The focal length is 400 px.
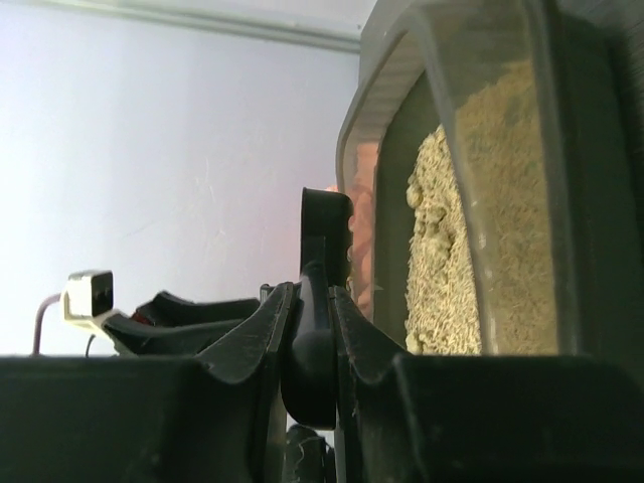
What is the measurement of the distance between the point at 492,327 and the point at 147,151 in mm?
775

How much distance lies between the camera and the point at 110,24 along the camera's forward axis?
2.563 feet

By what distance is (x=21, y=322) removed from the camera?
2.389 feet

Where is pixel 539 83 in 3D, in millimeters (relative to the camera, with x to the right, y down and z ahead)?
(105, -77, 184)

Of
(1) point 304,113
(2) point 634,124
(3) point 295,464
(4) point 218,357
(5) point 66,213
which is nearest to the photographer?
(4) point 218,357

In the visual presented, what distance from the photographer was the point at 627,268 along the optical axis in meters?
0.18

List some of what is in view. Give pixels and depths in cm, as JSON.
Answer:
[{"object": "scoop handle", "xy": [319, 332], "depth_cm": 9.8}]

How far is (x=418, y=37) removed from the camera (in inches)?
8.43

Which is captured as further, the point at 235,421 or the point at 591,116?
the point at 591,116

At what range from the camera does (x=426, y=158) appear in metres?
0.41

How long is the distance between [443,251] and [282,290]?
0.26 m

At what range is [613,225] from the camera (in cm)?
18.3

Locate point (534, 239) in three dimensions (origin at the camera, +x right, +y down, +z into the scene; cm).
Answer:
(9.5, -0.3, 17.0)

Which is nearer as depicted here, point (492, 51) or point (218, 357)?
point (218, 357)

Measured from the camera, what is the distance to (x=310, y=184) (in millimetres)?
846

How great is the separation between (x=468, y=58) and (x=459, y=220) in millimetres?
183

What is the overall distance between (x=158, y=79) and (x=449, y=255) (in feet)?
2.33

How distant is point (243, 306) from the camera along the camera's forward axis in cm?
44.4
